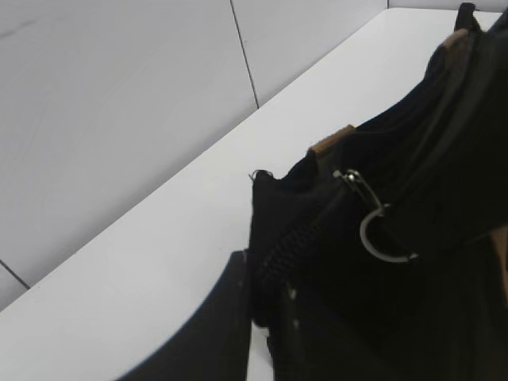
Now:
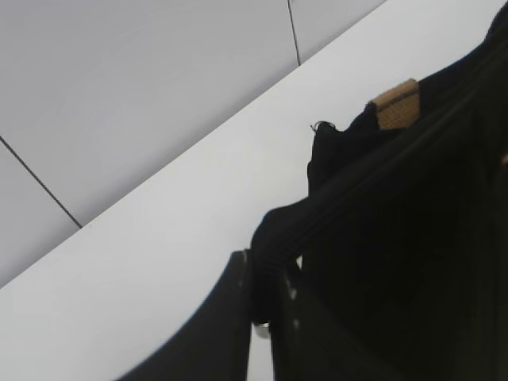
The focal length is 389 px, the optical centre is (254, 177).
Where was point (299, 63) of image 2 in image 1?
[258, 106]
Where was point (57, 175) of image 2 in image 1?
[0, 233]
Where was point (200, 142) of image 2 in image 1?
[159, 189]
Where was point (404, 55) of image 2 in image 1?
[357, 95]
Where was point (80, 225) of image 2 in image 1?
[28, 286]
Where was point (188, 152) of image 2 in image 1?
[146, 199]
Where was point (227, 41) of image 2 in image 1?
[183, 87]
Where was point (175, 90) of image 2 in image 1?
[130, 136]
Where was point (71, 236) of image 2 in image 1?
[16, 299]
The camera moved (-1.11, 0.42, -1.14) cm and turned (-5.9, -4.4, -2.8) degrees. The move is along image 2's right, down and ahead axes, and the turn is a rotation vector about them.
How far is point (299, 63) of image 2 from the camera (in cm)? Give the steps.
In image 1: (258, 106)
Lens distortion: small
With the camera's turn undone = (258, 106) rotated by (5.9, 4.4, 2.8) degrees = (293, 64)
Parallax in x = 293 - 299 = -6 px, too small to triangulate
Depth by eye: about 62.7 cm
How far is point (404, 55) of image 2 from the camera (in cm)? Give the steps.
In image 1: (357, 95)
Lens distortion: small
With the camera's turn undone = (357, 95) rotated by (5.9, 4.4, 2.8) degrees = (398, 56)
Parallax in x = 398 - 404 = -6 px, too small to triangulate
Depth by eye: about 56.2 cm
